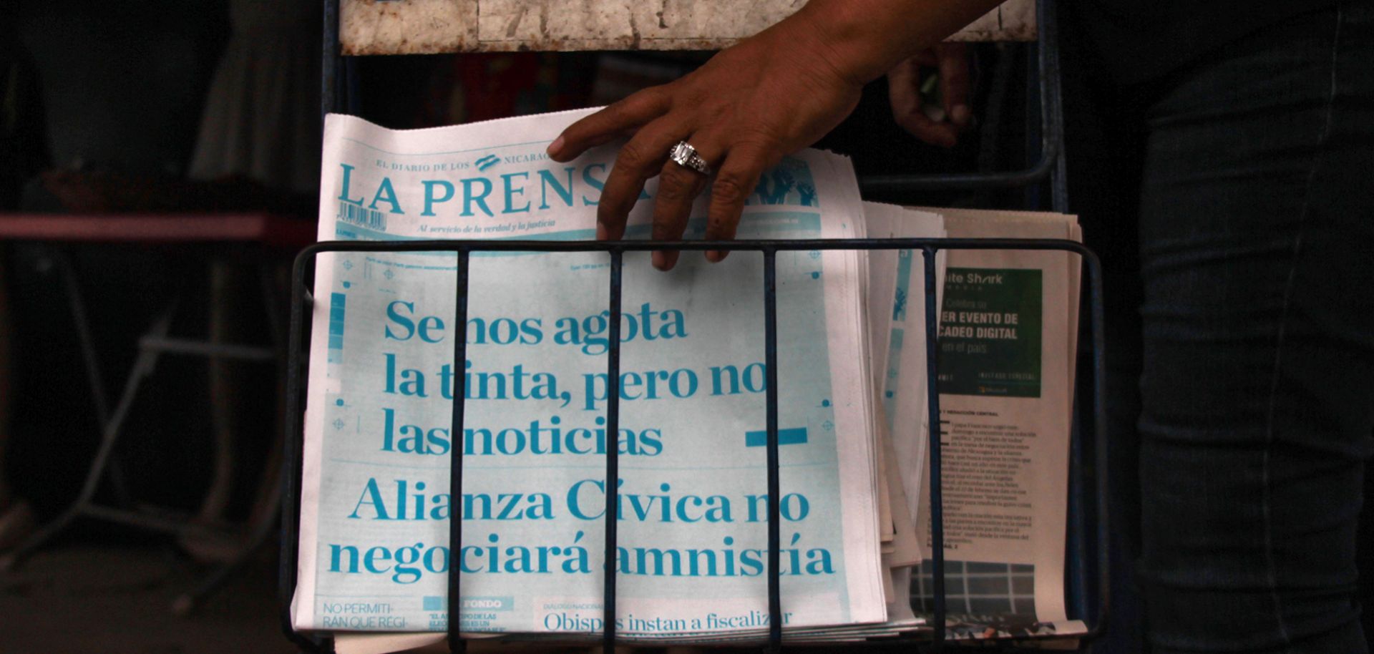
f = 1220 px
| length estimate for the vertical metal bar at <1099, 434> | 8.0 in |
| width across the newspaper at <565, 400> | 12.3 in |
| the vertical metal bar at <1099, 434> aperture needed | 0.2 in |
